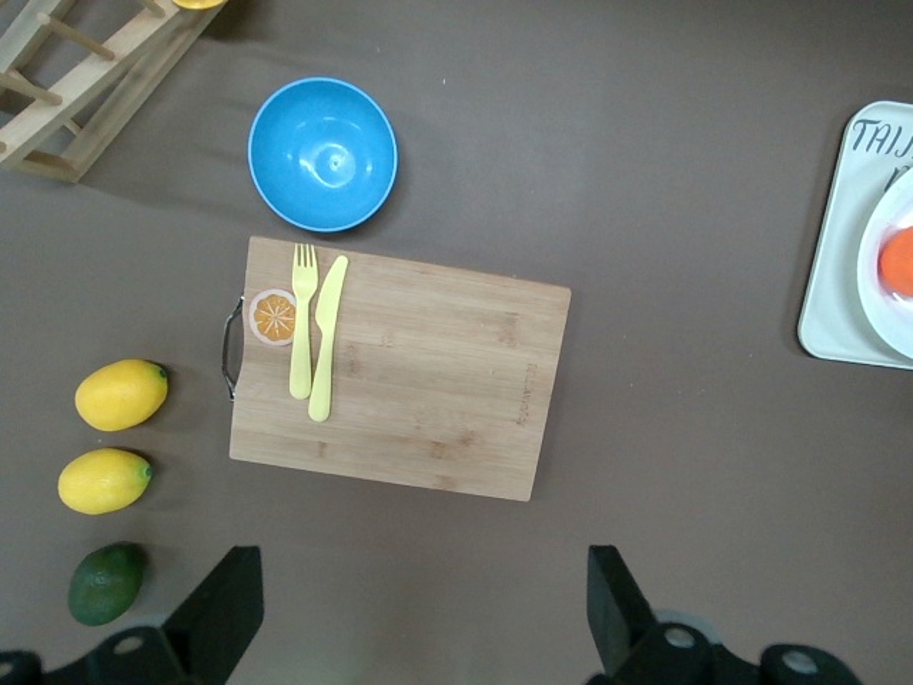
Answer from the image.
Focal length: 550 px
**How much lateral travel brings the tool tip in line with the yellow knife seen at [328, 306]?**
Left: 125 mm.

**Sideways move to line up with the orange seen at [271, 317], please.**
Left: 183 mm.

**Vertical misalignment, gripper frame, to the wooden cutting board seen at [445, 360]: how much and which way?**
Up: 14 mm.

**Moving forward 300 mm along where it's aimed, does the hand stay short of the orange seen at [271, 317]? Return a boolean.**
True

**you need to point at the orange seen at [271, 317] - up or down in your camera picture?**
Up.

